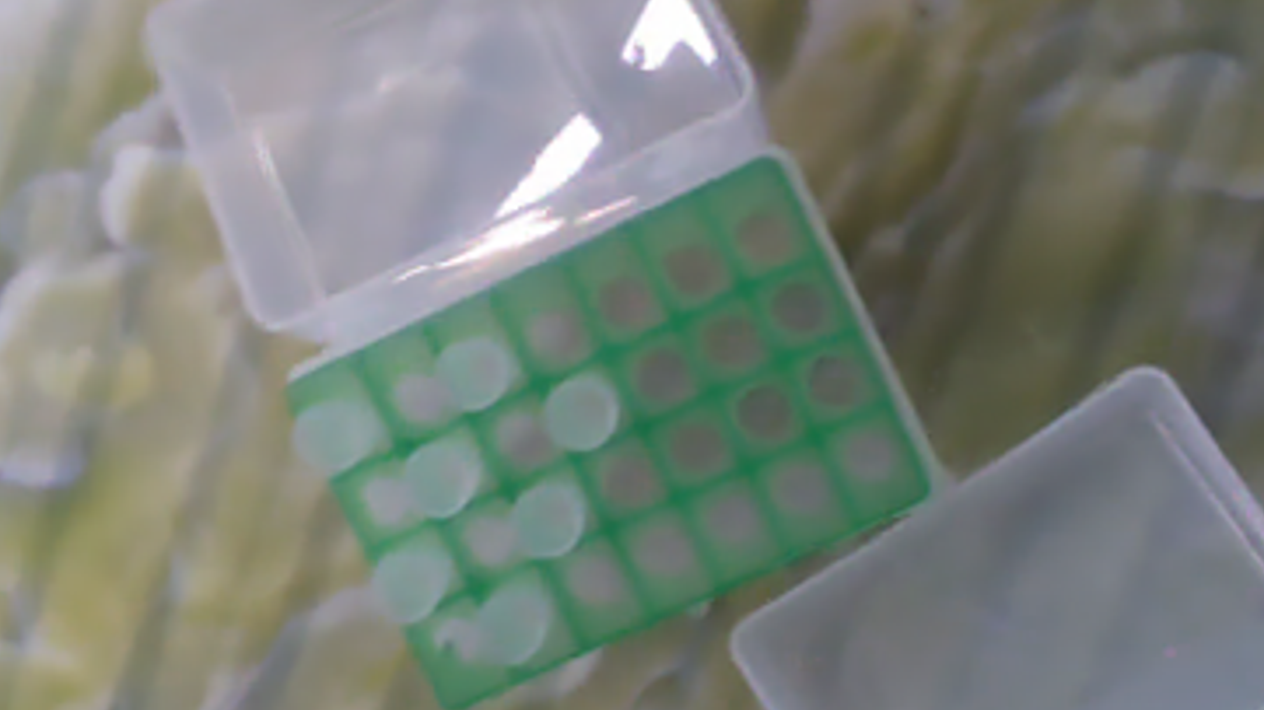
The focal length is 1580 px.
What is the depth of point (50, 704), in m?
0.497
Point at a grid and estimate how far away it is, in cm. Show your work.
Location: (624, 431)
Edge pixels: (367, 553), (858, 322)
Size in the image = √((858 − 367)² + (553 − 322)²) = 543 px
Actual size ≈ 11.7 cm
Depth = focal length × actual size / size in the image = 1580 × 11.7 / 543 = 34.0 cm
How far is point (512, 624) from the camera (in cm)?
34.5
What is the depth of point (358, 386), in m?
0.340
